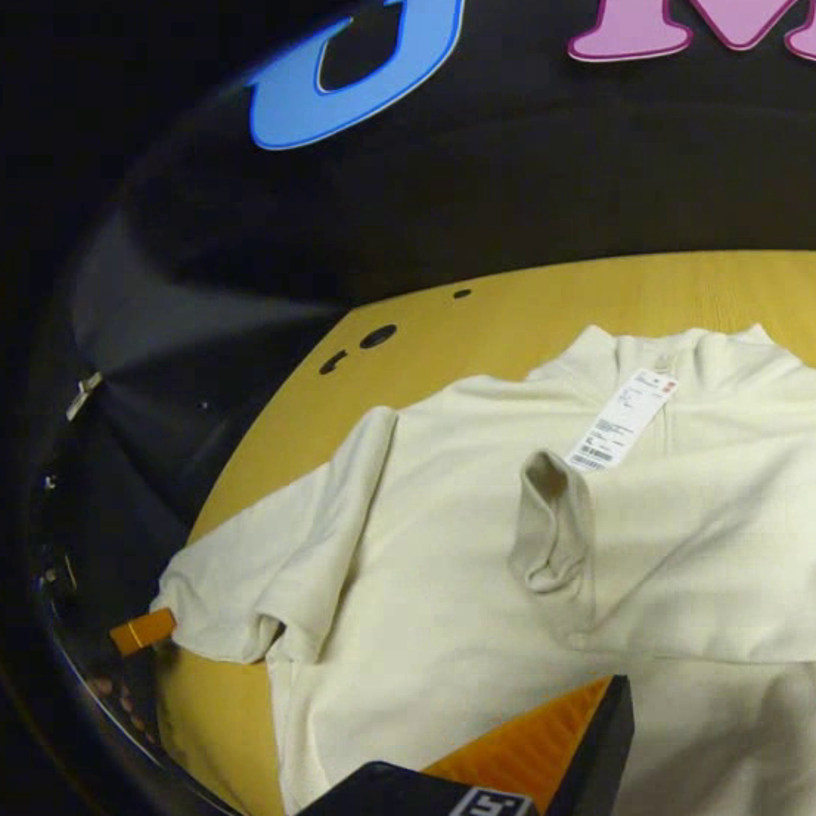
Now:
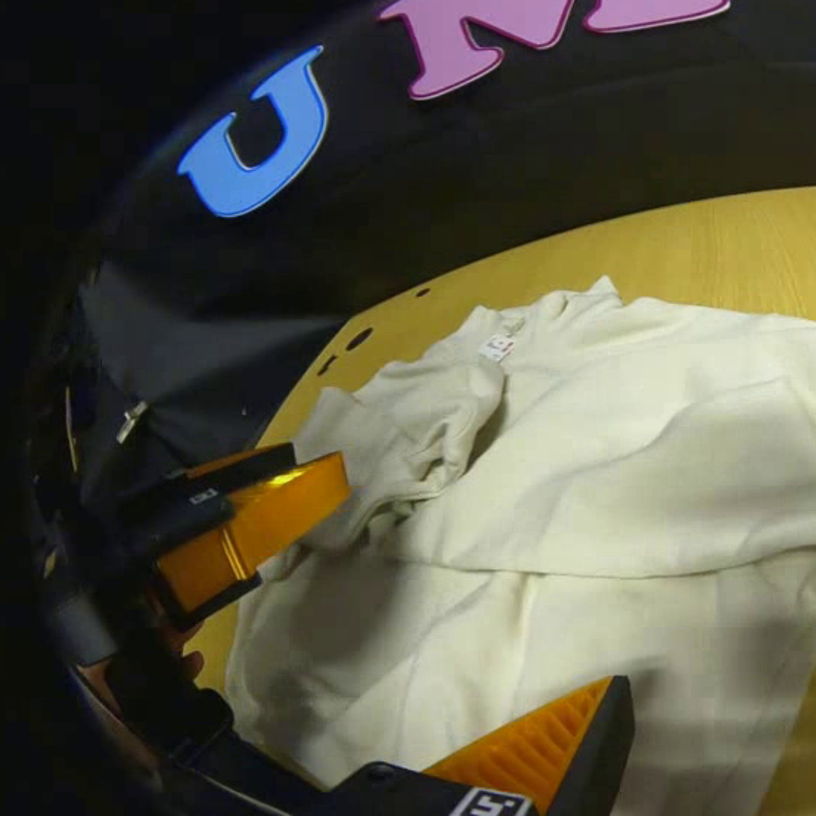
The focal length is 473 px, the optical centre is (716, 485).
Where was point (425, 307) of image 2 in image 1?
[476, 313]
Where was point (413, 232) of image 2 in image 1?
[480, 219]
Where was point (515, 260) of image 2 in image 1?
[593, 277]
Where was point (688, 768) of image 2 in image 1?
out of view
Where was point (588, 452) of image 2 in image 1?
out of view
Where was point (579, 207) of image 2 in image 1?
[672, 233]
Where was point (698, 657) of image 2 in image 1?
out of view
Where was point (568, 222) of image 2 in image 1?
[654, 246]
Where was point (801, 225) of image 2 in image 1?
out of view
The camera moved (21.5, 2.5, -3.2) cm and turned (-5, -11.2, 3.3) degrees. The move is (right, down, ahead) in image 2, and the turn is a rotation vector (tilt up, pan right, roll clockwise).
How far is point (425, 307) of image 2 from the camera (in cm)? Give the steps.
Same point in image 1: (476, 313)
Lens distortion: too large to triangulate
Estimated depth ≈ 54.5 cm
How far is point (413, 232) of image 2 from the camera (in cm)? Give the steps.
Same point in image 1: (480, 219)
Lens distortion: too large to triangulate
Estimated depth ≈ 47.9 cm
